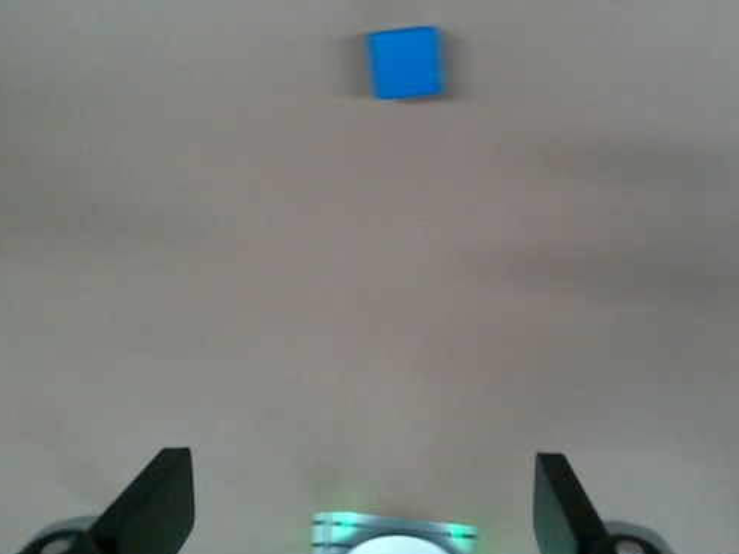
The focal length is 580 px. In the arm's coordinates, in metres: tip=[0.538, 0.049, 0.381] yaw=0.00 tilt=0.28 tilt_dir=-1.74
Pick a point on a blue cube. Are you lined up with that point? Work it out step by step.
Blue cube: at (405, 62)
Spot straight below the gripper: (410, 157)
Offset right in the image ≈ -0.002 m
Offset up in the image ≈ 0.084 m
Image right, in the arm's axes = (cos(yaw), sin(yaw)) = (cos(0.00), sin(0.00)) = (1.000, 0.000)
Image up, in the arm's axes = (-sin(yaw), cos(yaw)) = (0.000, 1.000)
Move = offset right * image right + offset up * image up = -0.002 * (1.000, 0.000) + 0.084 * (0.000, 1.000) = (-0.002, 0.084) m
New position = tip + move = (0.538, 0.049) + (-0.002, 0.084) = (0.536, 0.133) m
Distance to move = sqrt((-0.002)^2 + 0.084^2) = 0.084 m
Lined up (within 0.02 m)? 0.084 >= 0.02, so no
